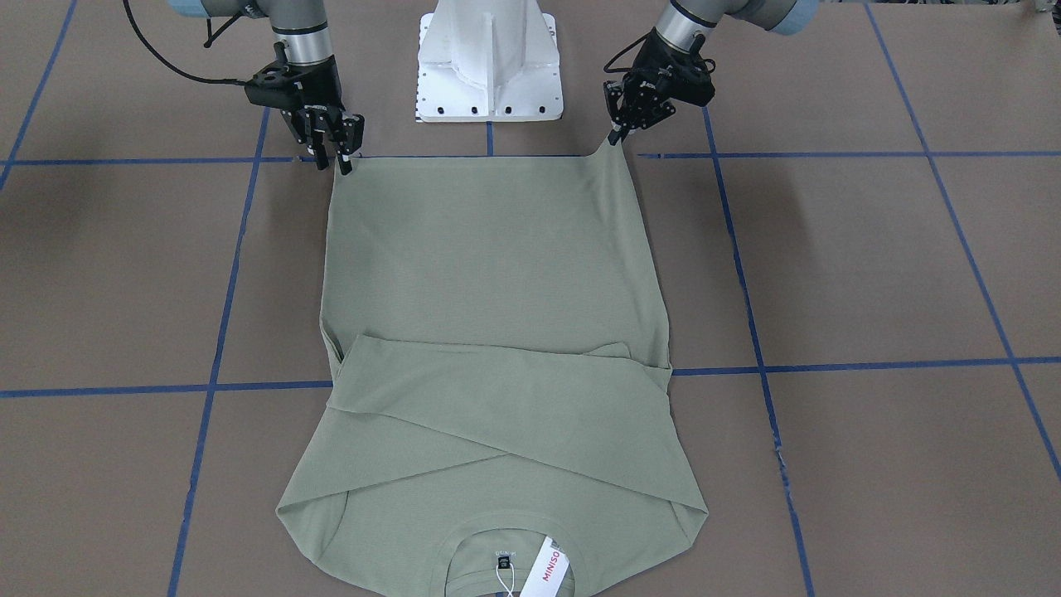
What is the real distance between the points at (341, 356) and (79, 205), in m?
0.53
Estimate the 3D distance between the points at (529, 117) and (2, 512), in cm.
94.6
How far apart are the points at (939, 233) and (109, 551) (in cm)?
132.1
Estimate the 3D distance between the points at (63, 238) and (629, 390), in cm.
90.1
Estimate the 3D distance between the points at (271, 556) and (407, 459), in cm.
20.0
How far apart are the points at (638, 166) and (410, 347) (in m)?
0.50
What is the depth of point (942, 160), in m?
1.04
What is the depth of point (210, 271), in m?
0.88
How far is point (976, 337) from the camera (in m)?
0.89
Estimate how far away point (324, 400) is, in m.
0.80
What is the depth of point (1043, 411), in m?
0.85
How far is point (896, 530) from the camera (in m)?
0.77
